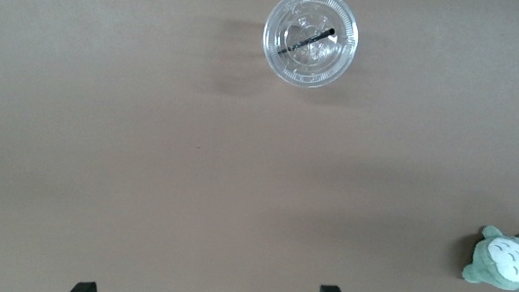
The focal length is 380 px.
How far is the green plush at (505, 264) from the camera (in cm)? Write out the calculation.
True size: about 7.6 cm
Edges: (500, 287), (512, 236)
Apparent size = sqrt((512 - 500)^2 + (287 - 236)^2) = 52 px
Distance from the camera = focal length * true size / apparent size = 380 * 7.6 / 52 = 55.5 cm
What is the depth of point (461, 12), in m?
0.513
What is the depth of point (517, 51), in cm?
52.1
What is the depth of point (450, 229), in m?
0.580
